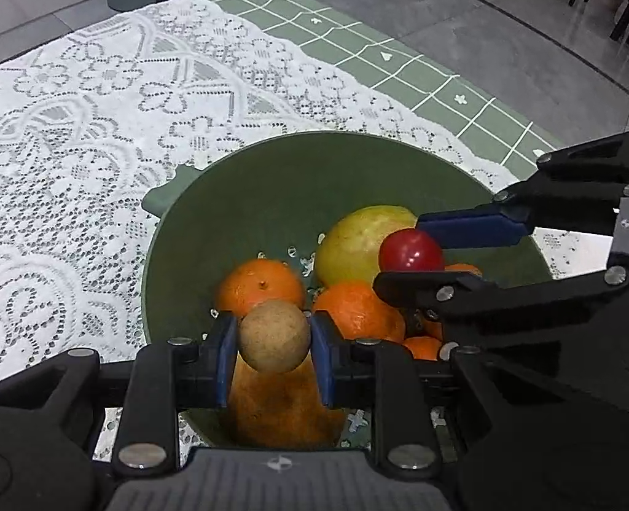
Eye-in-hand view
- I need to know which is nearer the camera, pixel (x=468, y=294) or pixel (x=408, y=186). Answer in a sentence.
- Pixel (x=468, y=294) is the nearer one.
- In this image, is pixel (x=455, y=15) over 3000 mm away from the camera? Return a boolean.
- False
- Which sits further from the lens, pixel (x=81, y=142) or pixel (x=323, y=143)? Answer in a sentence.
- I'd go with pixel (x=81, y=142).
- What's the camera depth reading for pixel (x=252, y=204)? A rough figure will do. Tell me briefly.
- Estimated at 249 mm.
